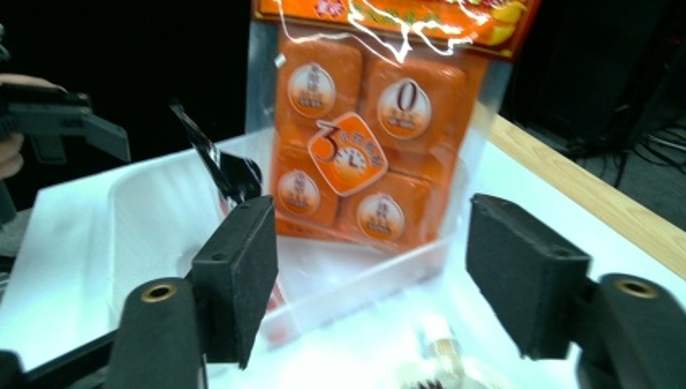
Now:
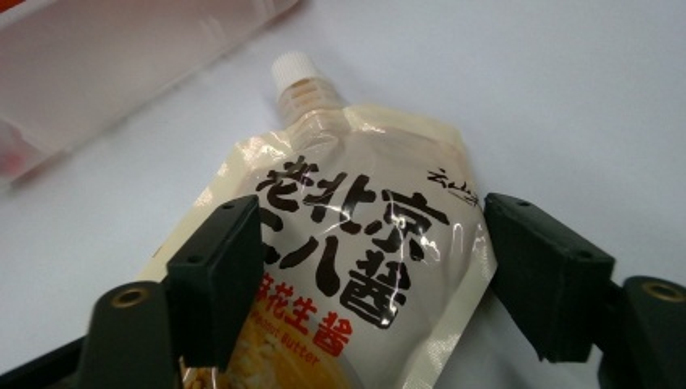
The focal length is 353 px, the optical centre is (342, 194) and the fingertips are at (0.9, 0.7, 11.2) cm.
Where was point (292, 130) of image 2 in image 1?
[433, 363]
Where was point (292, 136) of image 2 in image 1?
[434, 369]
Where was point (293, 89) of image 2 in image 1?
[439, 342]
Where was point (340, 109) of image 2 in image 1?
[460, 358]
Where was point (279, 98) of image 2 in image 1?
[428, 342]
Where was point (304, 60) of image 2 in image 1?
[445, 325]
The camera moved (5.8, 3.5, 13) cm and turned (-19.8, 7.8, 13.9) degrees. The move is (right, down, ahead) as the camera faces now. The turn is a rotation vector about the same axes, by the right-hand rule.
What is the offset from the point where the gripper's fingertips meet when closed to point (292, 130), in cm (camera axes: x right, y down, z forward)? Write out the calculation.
Same point in image 1: (433, 363)
Lens distortion: small
Corrected for the turn = (433, 363) rotated by (19.8, -7.8, -13.9) degrees = (397, 210)
Shift in x = 397 - 292 = 105 px
Pixels from centre = 397 - 342 = 55 px
Depth = (focal length · move right - pixels from centre · move ahead) / shift = (353 · 5.8 - 55 · 13) / 105 = (2047.4 - 715) / 105 = 1332.4 / 105 = 12.7 cm
Right of the camera = (x - centre x) · depth / focal length = (292 - 342) · 12.7 / 353 = -1.8 cm
Down from the camera = (y - centre y) · depth / focal length = (130 - 194) · 12.7 / 353 = -2.3 cm
Offset = (right, down, depth) - fingertips = (-1.8, -2.3, 12.7) - (0.9, 0.7, 11.2) = (-2.7, -3.0, 1.5) cm
Would closing now pinch that exact spot? no
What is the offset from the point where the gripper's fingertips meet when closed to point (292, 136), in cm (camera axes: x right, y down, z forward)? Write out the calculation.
Same point in image 1: (434, 369)
Lens distortion: small
Corrected for the turn = (434, 369) rotated by (19.8, -7.8, -13.9) degrees = (399, 215)
Shift in x = 399 - 292 = 107 px
Pixels from centre = 399 - 342 = 57 px
Depth = (focal length · move right - pixels from centre · move ahead) / shift = (353 · 5.8 - 57 · 13) / 107 = (2047.4 - 741) / 107 = 1306.4 / 107 = 12.2 cm
Right of the camera = (x - centre x) · depth / focal length = (292 - 342) · 12.2 / 353 = -1.7 cm
Down from the camera = (y - centre y) · depth / focal length = (136 - 194) · 12.2 / 353 = -2.0 cm
Offset = (right, down, depth) - fingertips = (-1.7, -2.0, 12.2) - (0.9, 0.7, 11.2) = (-2.6, -2.7, 1.0) cm
Would closing now pinch that exact spot? no
